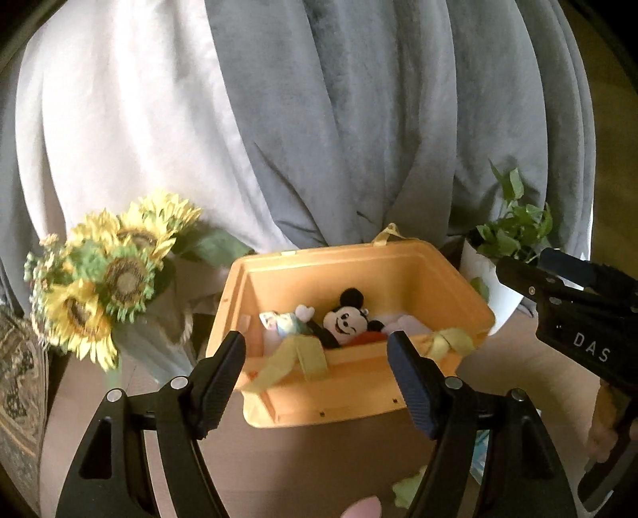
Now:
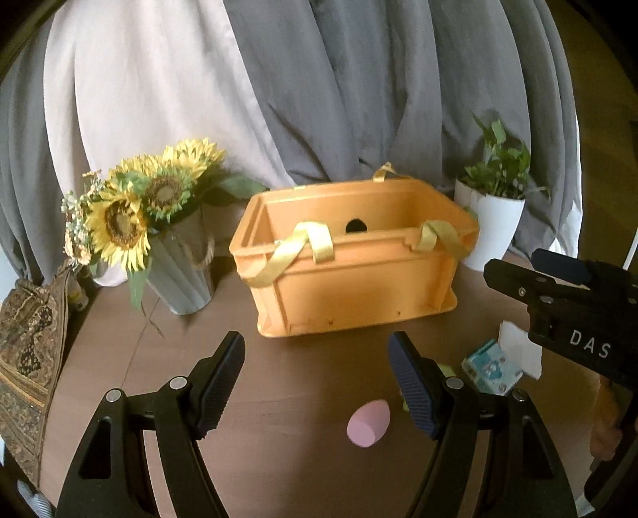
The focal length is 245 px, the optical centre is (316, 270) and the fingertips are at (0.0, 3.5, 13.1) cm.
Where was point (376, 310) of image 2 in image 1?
[371, 401]
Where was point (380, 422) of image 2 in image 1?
[371, 516]
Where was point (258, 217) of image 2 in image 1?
[242, 288]
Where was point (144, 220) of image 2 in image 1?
[104, 320]
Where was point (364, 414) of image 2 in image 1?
[355, 510]
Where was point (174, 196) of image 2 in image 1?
[136, 290]
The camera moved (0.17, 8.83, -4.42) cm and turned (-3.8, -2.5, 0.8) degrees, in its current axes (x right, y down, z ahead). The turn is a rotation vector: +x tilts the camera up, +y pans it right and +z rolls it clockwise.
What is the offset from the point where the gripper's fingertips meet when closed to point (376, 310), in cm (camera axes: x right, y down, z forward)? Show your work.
Same point in image 1: (371, 401)
Lens distortion: too large to triangulate
Depth by eye ≈ 32.0 cm
Right of the camera ≈ 8.1 cm
Down from the camera ≈ 5.4 cm
Offset = (right, down, depth) - fingertips = (8.1, 5.4, 32.0) - (0.0, 3.5, 13.1) = (8.1, 1.9, 18.9) cm
Between the fingers? no
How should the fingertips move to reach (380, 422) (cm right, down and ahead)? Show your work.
Same point in image 1: (371, 516)
Lens distortion: too large to triangulate
Depth by eye ≈ 19.5 cm
Right of the camera ≈ 6.1 cm
Down from the camera ≈ 14.4 cm
Offset = (right, down, depth) - fingertips = (6.1, 14.4, 19.5) - (0.0, 3.5, 13.1) = (6.1, 10.9, 6.4) cm
Between the fingers? no
